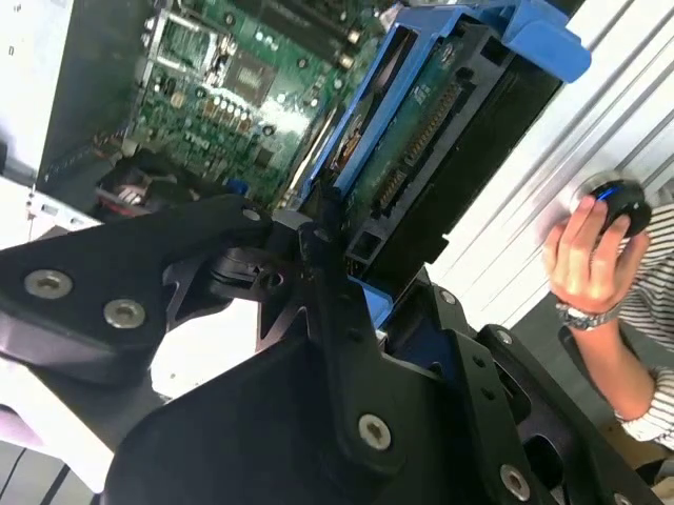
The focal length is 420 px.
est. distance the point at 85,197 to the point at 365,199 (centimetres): 29.6
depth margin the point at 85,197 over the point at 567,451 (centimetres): 24.2
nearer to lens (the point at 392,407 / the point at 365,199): point at 392,407
